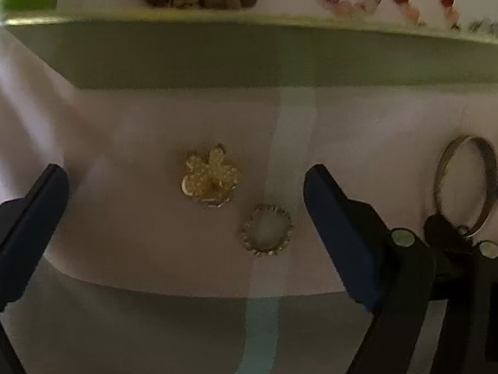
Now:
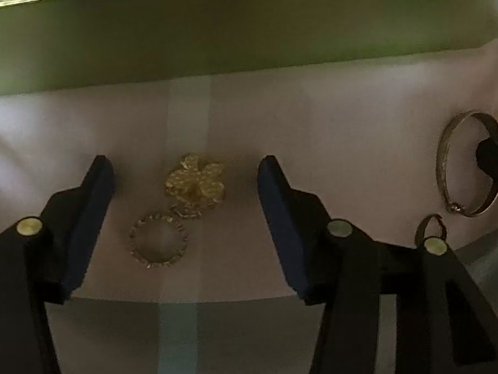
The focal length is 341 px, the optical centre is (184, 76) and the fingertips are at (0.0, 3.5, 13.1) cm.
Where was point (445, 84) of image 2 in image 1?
[482, 112]
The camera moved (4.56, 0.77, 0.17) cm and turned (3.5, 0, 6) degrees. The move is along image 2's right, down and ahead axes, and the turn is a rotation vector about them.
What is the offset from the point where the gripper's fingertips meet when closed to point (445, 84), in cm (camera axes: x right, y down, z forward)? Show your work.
Match in image 1: (482, 112)
Lens distortion: too large to triangulate
Estimated depth ≈ 14.3 cm
Right of the camera ≈ 14.0 cm
Down from the camera ≈ 0.4 cm
Offset = (right, down, depth) − fingertips = (14.0, 0.4, 14.3) − (0.0, 3.5, 13.1) = (14.0, -3.1, 1.2) cm
Between the fingers? no
